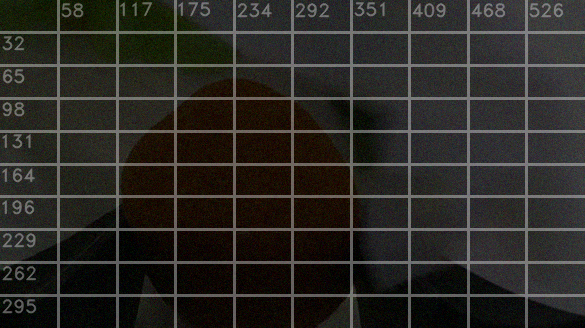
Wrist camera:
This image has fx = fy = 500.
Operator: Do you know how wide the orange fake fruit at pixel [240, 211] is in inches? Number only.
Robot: 2
